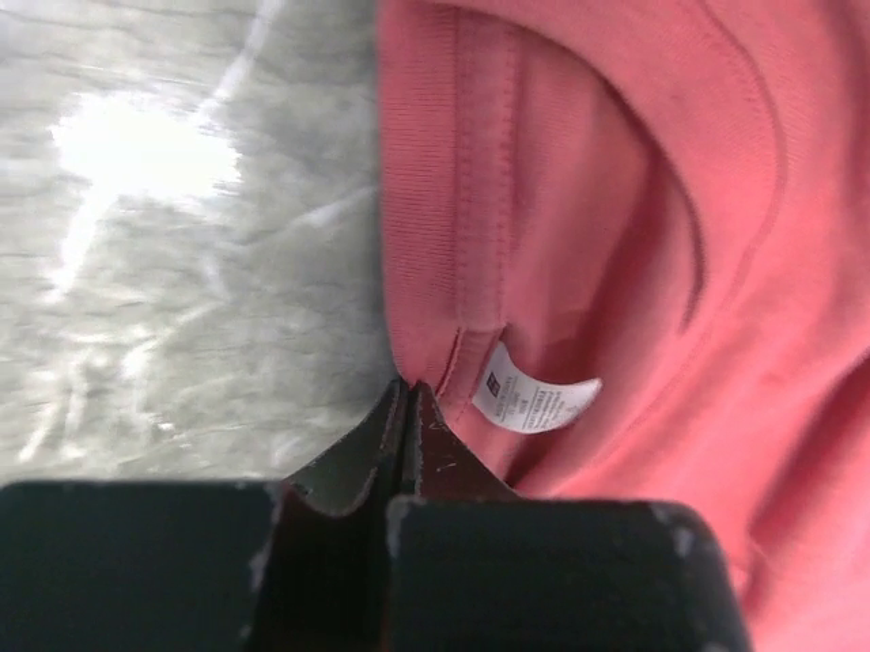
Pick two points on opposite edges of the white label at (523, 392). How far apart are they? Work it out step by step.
Actual span ≈ 2.9 cm
Edge pixels: (483, 377), (579, 414)
Span in the image = √((579 - 483)² + (414 - 377)²) = 103 px
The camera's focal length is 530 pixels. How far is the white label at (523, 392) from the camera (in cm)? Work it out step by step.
Depth = focal length × actual span / span in the image = 530 × 2.9 / 103 = 14.9 cm
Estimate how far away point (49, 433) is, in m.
0.140
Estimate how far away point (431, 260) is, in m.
0.124
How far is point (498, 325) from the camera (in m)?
0.136
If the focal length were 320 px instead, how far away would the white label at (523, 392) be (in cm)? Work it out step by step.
Depth = focal length × actual span / span in the image = 320 × 2.9 / 103 = 9.0 cm
